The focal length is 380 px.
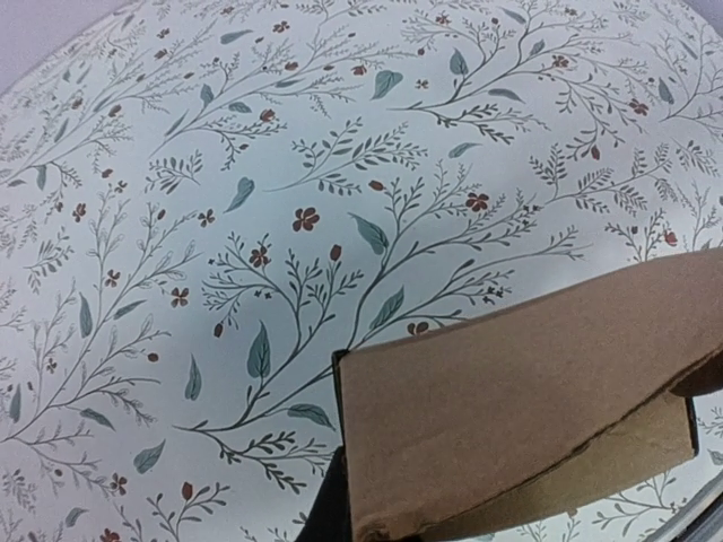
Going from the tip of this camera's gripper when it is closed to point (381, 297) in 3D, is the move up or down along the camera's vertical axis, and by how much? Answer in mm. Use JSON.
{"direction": "up", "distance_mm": 35}

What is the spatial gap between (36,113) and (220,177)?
313 millimetres

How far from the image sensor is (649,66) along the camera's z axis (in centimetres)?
25.2

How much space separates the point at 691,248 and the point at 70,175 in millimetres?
500

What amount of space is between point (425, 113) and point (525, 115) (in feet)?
0.240

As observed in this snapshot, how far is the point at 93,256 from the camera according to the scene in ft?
0.793

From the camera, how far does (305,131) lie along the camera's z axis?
9.96 inches

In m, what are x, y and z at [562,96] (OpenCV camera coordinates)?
(0.154, -0.128, 0.245)

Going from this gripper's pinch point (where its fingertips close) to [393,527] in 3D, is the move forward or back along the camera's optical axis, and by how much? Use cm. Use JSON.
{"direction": "back", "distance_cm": 3.8}

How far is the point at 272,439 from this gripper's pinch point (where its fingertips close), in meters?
0.118

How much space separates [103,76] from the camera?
12.35 inches

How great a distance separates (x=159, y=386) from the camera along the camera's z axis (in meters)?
0.207

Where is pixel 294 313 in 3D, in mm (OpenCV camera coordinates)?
(-36, 27, 214)

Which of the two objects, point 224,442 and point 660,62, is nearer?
point 224,442

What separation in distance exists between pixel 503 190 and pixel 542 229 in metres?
0.035

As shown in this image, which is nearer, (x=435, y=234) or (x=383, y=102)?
(x=435, y=234)

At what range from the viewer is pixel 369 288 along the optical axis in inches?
8.41

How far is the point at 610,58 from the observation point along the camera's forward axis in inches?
10.10

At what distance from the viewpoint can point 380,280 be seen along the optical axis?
0.215m

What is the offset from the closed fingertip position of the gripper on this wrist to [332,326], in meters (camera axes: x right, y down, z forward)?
(-0.014, -0.019, 0.117)

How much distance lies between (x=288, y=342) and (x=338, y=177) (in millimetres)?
106

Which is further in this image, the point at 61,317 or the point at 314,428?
the point at 61,317

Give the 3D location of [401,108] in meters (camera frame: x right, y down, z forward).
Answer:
(0.030, -0.109, 0.252)

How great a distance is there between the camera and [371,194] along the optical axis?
23.2 centimetres

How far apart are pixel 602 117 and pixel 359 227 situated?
20.5 cm

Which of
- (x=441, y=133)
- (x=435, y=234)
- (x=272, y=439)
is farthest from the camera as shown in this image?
(x=441, y=133)

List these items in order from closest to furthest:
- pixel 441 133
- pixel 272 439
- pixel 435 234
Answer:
pixel 272 439 < pixel 435 234 < pixel 441 133
